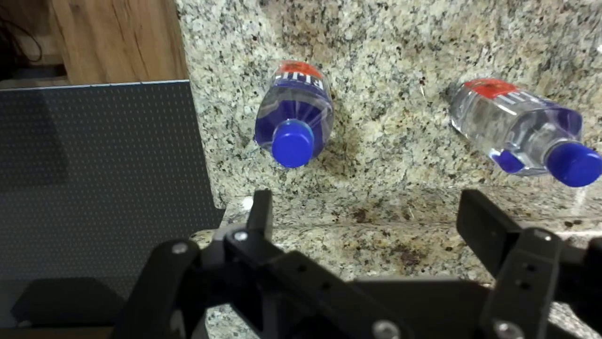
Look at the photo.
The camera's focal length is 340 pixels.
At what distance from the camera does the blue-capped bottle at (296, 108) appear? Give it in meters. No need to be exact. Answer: Relative to the camera, the blue-capped bottle at (296, 108) sits at a depth of 0.26 m.
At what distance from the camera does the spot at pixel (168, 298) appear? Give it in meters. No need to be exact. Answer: Relative to the camera, the spot at pixel (168, 298) sits at a depth of 0.09 m.
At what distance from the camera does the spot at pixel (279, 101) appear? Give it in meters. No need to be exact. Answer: Relative to the camera, the spot at pixel (279, 101) sits at a depth of 0.27 m.
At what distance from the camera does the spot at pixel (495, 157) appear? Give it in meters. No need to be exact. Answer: Relative to the camera, the spot at pixel (495, 157) sits at a depth of 0.32 m.
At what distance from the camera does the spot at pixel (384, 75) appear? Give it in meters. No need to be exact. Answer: Relative to the camera, the spot at pixel (384, 75) sits at a depth of 0.40 m.
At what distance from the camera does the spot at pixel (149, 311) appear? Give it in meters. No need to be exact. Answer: Relative to the camera, the spot at pixel (149, 311) sits at a depth of 0.08 m.
